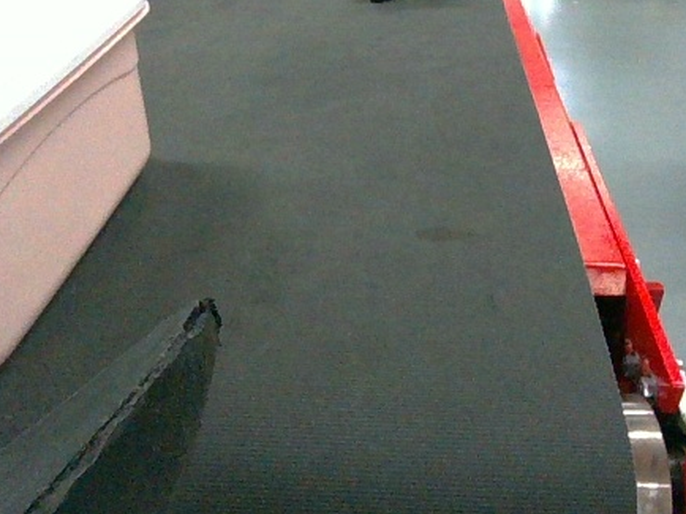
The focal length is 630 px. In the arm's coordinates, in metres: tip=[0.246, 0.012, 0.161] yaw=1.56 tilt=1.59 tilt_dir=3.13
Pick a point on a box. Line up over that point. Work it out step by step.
Box: at (7, 195)
Going straight down, the gripper lands: below the picture
Gap right in the picture ≈ -0.225 m
Gap up in the picture ≈ 0.207 m
Picture right, in the arm's axes = (cos(yaw), sin(yaw)) = (cos(1.56), sin(1.56)) = (0.011, 1.000)
Picture up, in the arm's axes = (-sin(yaw), cos(yaw)) = (-1.000, 0.011)
Move = gap right · picture right + gap up · picture up = -0.225 · (0.011, 1.000) + 0.207 · (-1.000, 0.011) = (-0.209, -0.223) m
Goal = tip + move = (0.246, 0.012) + (-0.209, -0.223) = (0.037, -0.211) m
Length of the move = √((-0.209)² + (-0.223)²) = 0.306 m
Lined up to begin with (within 0.02 m)? 0.306 ≥ 0.02, so no
